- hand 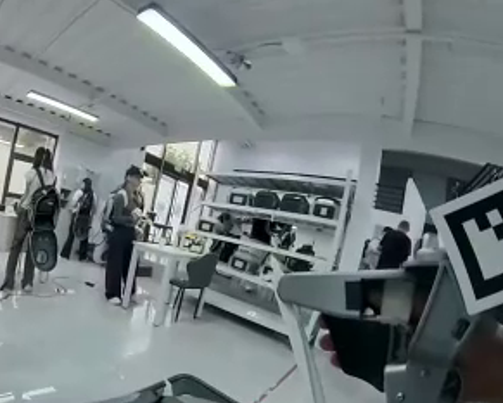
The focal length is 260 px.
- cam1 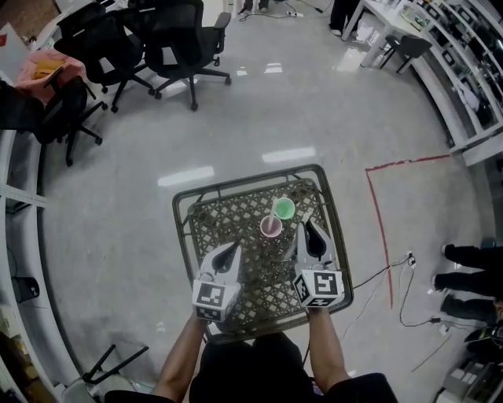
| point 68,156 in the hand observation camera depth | 4.25m |
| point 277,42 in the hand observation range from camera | 2.39m |
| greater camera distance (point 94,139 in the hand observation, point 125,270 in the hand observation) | point 94,139 in the hand observation |
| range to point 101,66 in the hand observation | 2.96m |
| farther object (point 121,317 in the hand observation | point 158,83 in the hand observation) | point 158,83 in the hand observation |
